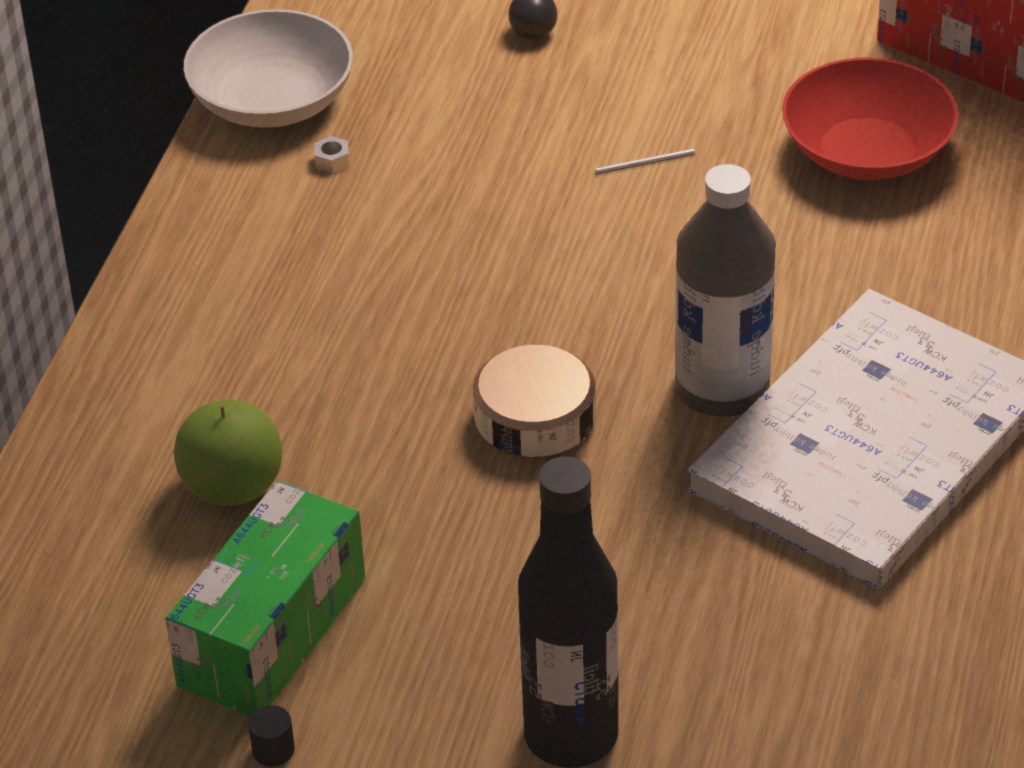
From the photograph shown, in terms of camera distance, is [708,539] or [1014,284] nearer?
[708,539]

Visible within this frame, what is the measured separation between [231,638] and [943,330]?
577 millimetres

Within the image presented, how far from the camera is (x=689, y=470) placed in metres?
2.023

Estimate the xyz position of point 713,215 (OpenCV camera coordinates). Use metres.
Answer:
(0.134, -0.112, 1.990)

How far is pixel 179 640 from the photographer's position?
1887mm

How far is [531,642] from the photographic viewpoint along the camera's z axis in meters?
1.801

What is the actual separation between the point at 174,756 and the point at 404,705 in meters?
0.149

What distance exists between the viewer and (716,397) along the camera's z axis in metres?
2.076

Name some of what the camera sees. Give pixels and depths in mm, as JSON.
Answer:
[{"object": "bottle", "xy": [568, 627], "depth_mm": 1776}, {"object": "box", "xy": [266, 599], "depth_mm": 1886}]

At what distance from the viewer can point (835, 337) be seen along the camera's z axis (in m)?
2.113

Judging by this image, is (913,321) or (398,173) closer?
(913,321)

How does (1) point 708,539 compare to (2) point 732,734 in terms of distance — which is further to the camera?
(1) point 708,539

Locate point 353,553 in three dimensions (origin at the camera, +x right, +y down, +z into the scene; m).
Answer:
(-0.104, 0.111, 1.954)

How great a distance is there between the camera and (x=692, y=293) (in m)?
2.021

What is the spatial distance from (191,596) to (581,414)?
31.9 centimetres

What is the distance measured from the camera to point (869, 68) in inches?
91.10

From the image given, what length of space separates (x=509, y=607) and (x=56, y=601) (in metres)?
0.301

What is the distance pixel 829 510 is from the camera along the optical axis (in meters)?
1.992
